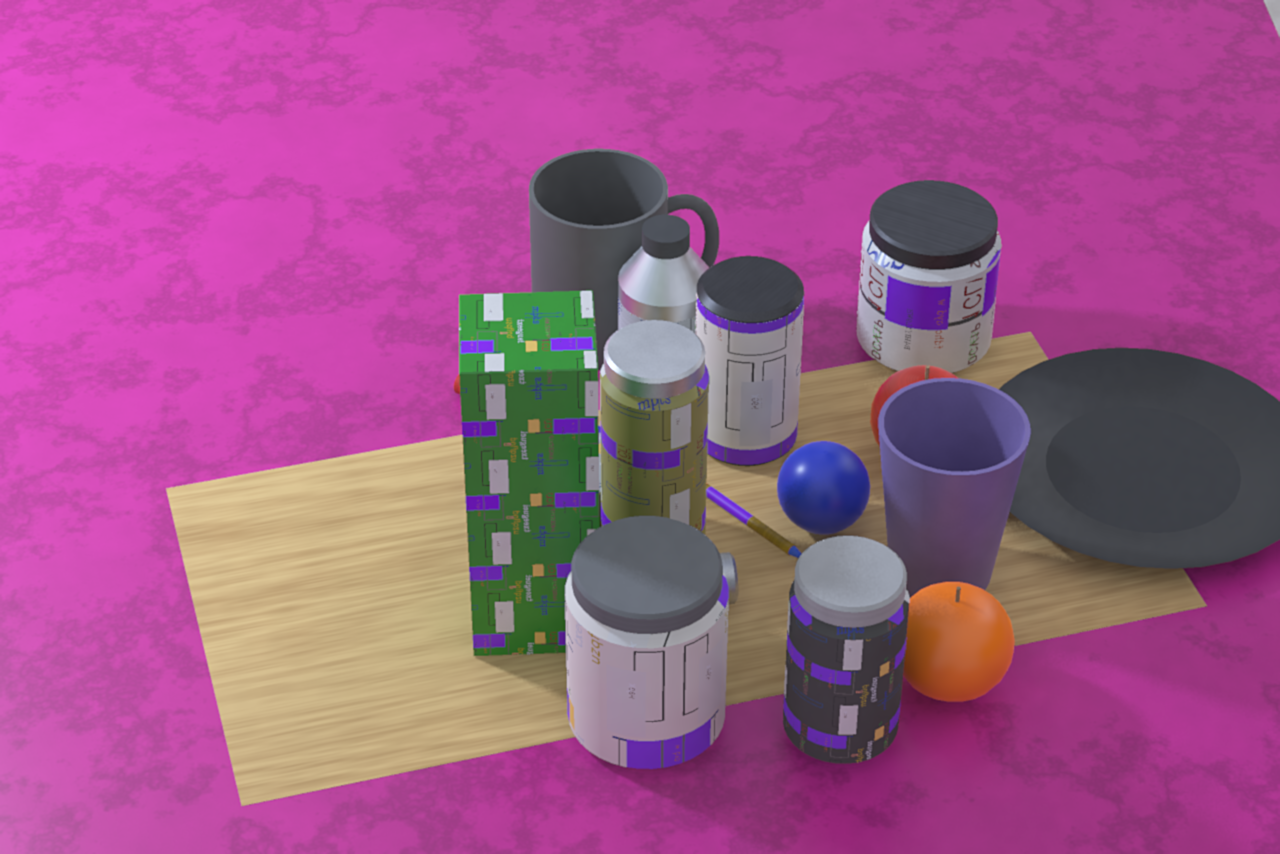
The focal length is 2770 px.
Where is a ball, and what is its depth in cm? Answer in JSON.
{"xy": [823, 487], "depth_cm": 166.0}
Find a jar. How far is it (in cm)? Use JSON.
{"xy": [646, 642], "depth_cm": 148.0}
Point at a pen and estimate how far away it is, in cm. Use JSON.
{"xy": [752, 522], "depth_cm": 169.7}
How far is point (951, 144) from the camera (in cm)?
202.4
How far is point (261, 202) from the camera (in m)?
1.966
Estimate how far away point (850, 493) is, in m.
1.664
